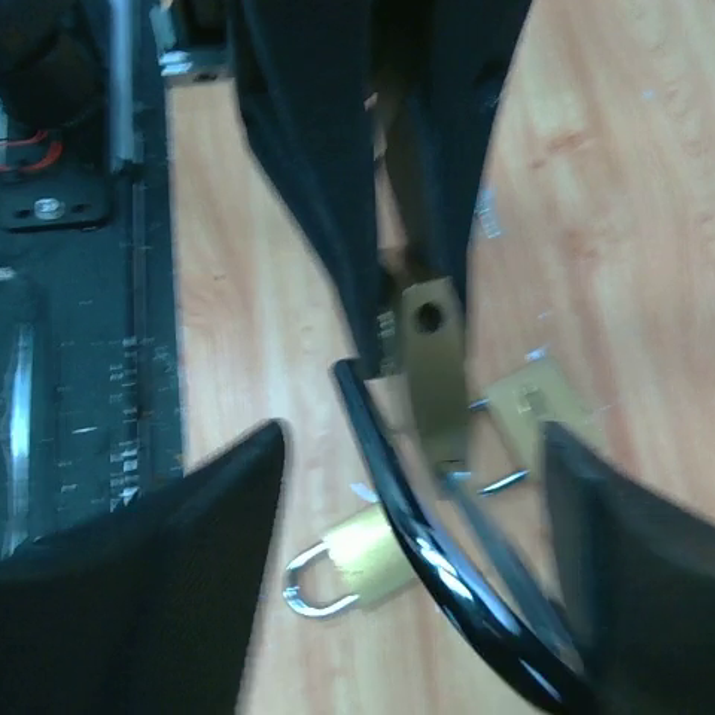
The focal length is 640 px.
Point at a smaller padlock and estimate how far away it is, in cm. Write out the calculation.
Pixel: (356, 544)
Opposite edges: (323, 536), (365, 608)
Apparent span = √((365 − 323)² + (608 − 536)²) = 83 px
True span ≈ 4.6 cm
Depth = focal length × true span / apparent span = 640 × 4.6 / 83 = 35.5 cm
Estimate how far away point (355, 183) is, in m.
0.137
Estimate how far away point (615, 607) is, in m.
0.082
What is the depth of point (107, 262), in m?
0.419
